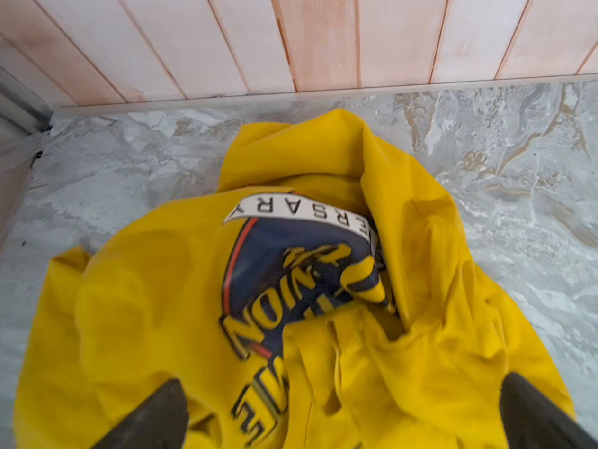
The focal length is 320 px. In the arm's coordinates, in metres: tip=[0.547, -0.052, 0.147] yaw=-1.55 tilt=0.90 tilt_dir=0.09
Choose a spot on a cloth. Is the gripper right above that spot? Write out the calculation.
Cloth: pixel (399, 348)
Where the gripper would land: (353, 383)
Error right in the image ≈ 0.025 m
Error up in the image ≈ 0.014 m
Image right, in the arm's axes = (cos(yaw), sin(yaw)) = (cos(-1.55), sin(-1.55)) = (0.021, -1.000)
Image up, in the arm's axes = (-sin(yaw), cos(yaw)) = (1.000, 0.021)
Move = error right · image right + error up · image up = 0.025 · (0.021, -1.000) + 0.014 · (1.000, 0.021) = (0.015, -0.025) m
New position = tip + move = (0.547, -0.052) + (0.015, -0.025) = (0.562, -0.077) m
Distance to move = √(0.015² + (-0.025)²) = 0.029 m
Lined up (within 0.02 m)? 0.029 ≥ 0.02, so no
